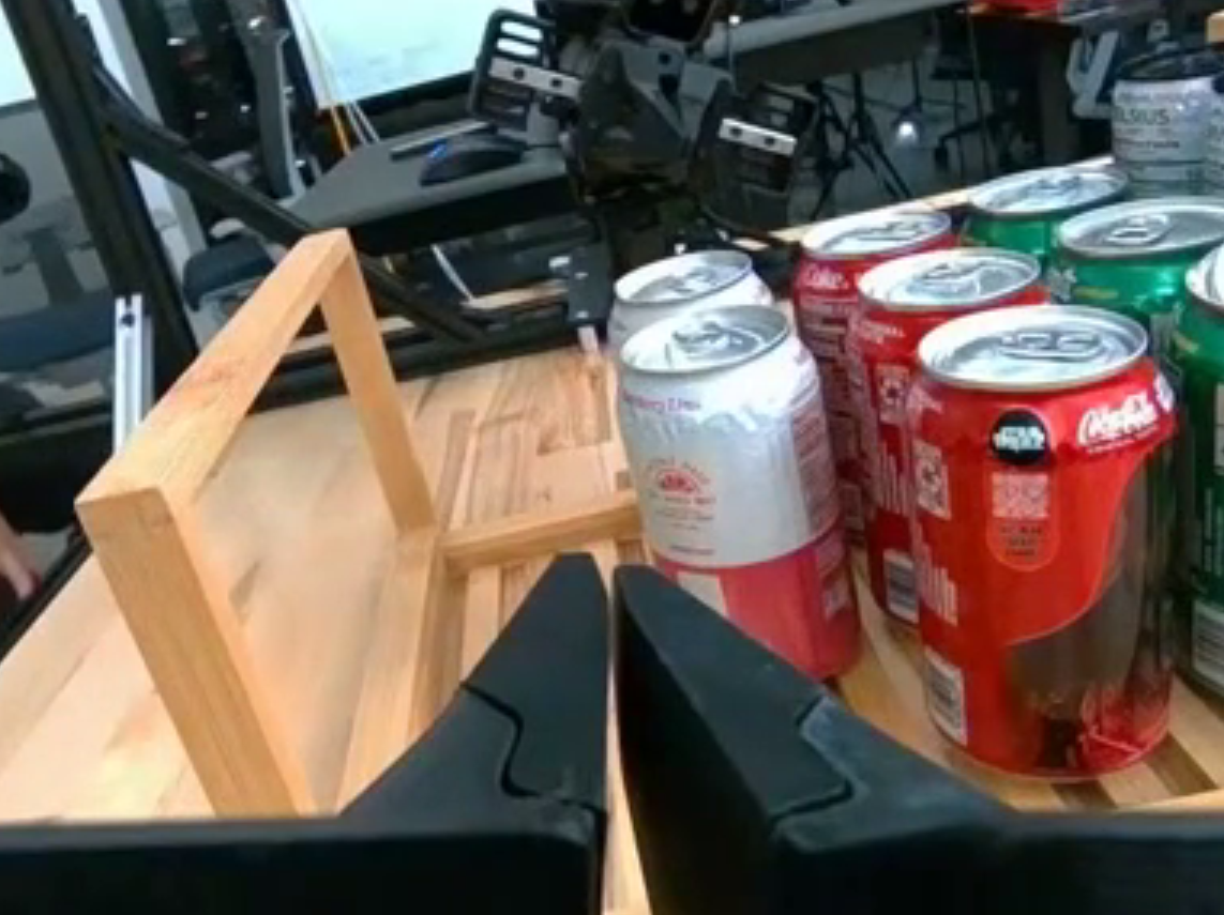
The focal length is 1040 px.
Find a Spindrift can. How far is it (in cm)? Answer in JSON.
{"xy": [721, 409], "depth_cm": 30.5}
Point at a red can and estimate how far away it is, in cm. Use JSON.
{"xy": [936, 287], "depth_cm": 31.9}
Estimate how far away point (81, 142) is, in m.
0.70
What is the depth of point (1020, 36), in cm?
255.2
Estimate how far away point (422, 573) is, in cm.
44.2
